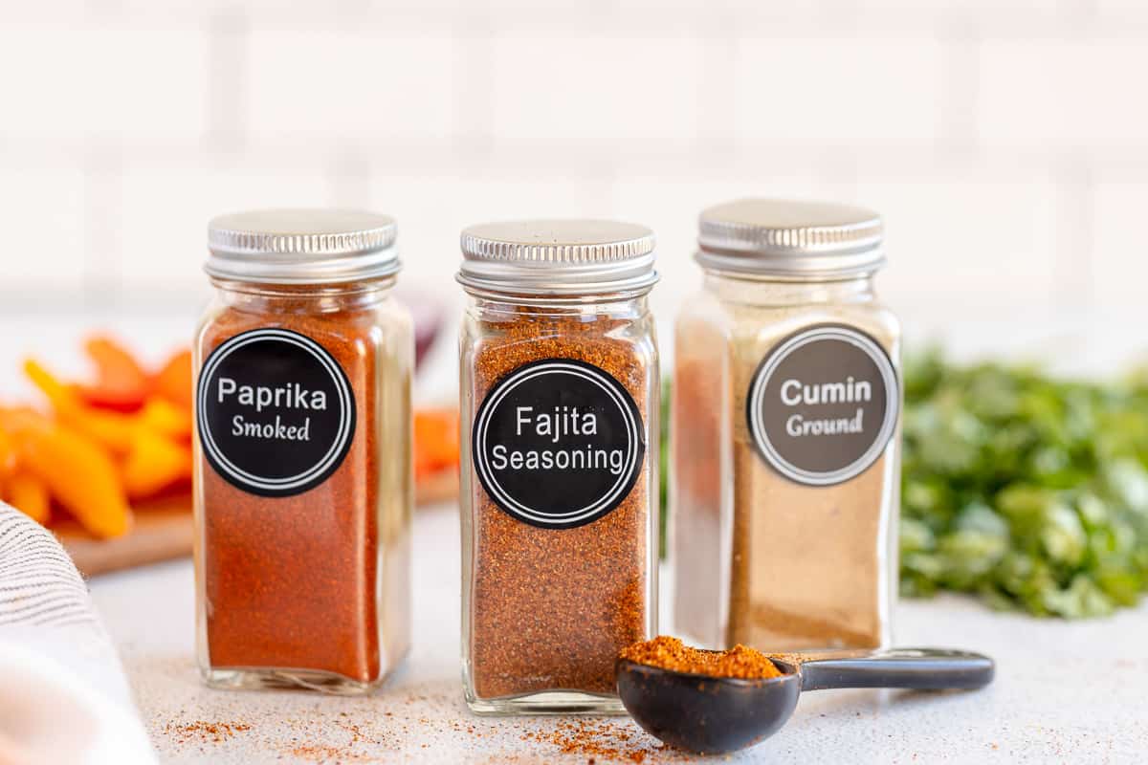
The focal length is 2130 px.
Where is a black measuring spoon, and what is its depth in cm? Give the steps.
Pixel: (775, 696)
Edges: (630, 713), (992, 662)
Apparent size = √((992 - 630)² + (713 - 662)²) = 366 px
Actual size ≈ 7.6 cm
Depth = focal length · actual size / apparent size = 2130 · 7.6 / 366 = 44.2 cm
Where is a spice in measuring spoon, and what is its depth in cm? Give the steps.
Pixel: (701, 660)
Edges: (622, 650), (781, 671)
Apparent size = √((781 - 622)² + (671 - 650)²) = 160 px
Actual size ≈ 3.4 cm
Depth = focal length · actual size / apparent size = 2130 · 3.4 / 160 = 45.3 cm
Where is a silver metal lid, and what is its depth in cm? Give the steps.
Pixel: (557, 257)
Edges: (463, 257), (653, 257)
Apparent size = 653 - 463 = 190 px
Actual size ≈ 4.1 cm
Depth = focal length · actual size / apparent size = 2130 · 4.1 / 190 = 46.0 cm
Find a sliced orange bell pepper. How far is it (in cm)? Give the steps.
Pixel: (82, 414)
Edges: (24, 369), (131, 447)
Apparent size = √((131 - 24)² + (447 - 369)²) = 132 px
Actual size ≈ 3.6 cm
Depth = focal length · actual size / apparent size = 2130 · 3.6 / 132 = 58.1 cm
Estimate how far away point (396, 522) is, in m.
0.491
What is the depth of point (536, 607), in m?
0.469
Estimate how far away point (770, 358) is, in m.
0.482
